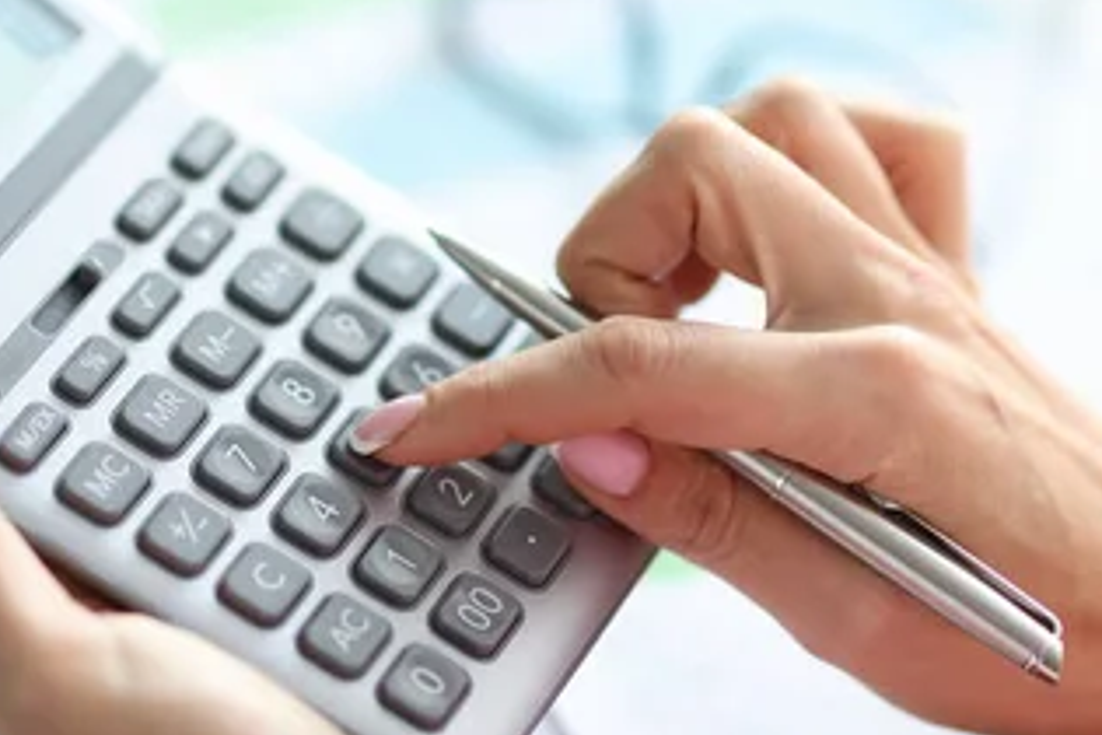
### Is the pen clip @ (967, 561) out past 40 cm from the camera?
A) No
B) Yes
B)

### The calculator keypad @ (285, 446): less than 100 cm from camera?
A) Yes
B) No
A)

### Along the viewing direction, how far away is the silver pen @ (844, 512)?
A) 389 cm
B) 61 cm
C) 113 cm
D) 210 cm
B)

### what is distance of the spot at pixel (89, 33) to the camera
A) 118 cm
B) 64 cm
B)

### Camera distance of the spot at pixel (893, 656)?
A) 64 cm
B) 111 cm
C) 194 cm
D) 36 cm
A)

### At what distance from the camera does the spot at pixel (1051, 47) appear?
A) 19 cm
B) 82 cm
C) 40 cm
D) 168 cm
B)

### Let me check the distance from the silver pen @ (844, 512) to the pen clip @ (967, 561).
2 cm

